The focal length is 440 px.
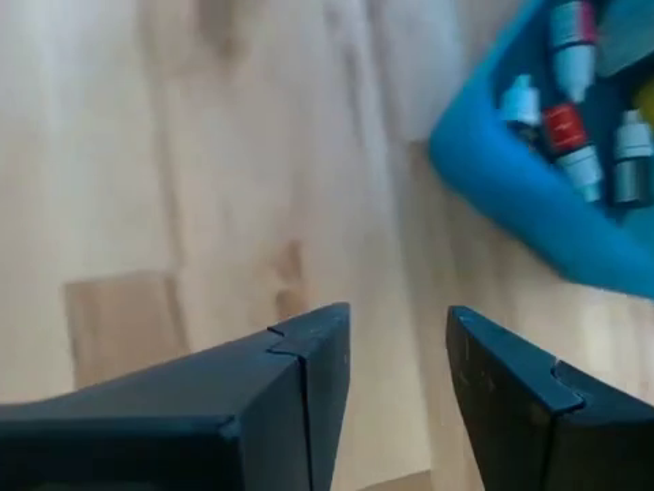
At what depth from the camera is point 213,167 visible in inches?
7.27

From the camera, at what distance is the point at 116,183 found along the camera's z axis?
17.8cm

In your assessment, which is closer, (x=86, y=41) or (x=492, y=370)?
(x=492, y=370)

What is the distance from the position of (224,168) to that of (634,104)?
20.4cm

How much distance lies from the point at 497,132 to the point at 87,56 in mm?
158

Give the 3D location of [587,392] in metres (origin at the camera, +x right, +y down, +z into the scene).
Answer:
(0.038, 0.021, 0.061)

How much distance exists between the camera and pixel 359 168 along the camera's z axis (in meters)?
0.196

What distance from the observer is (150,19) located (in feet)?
0.605

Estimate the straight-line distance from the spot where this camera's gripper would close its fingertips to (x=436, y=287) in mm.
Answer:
96

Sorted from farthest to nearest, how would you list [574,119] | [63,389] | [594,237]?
[574,119] → [63,389] → [594,237]

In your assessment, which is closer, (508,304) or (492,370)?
(492,370)

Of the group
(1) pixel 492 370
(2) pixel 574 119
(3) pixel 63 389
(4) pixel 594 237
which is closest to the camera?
(1) pixel 492 370

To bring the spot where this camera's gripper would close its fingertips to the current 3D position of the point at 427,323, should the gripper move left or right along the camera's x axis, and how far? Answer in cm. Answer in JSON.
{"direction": "right", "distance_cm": 2.6}

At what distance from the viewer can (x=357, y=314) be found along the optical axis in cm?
19.1

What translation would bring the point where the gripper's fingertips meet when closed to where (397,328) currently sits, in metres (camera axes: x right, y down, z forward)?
(0.012, 0.018, 0.086)

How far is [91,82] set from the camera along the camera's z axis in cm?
17.9

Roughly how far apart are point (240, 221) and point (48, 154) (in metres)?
0.074

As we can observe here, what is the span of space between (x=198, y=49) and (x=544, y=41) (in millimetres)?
163

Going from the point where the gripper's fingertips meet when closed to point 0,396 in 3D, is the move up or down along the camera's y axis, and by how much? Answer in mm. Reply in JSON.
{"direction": "down", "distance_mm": 35}

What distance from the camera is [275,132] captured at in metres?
0.191

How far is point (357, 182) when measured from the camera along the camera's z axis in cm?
19.6

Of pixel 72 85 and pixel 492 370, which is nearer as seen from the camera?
pixel 492 370

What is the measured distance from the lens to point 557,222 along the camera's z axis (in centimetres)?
15.4

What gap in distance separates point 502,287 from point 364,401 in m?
0.084

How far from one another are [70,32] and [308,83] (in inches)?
3.69

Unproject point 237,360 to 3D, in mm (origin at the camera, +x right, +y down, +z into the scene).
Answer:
(-12, 16, 64)

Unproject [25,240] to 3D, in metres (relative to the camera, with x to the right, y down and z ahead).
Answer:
(-0.110, -0.002, 0.170)
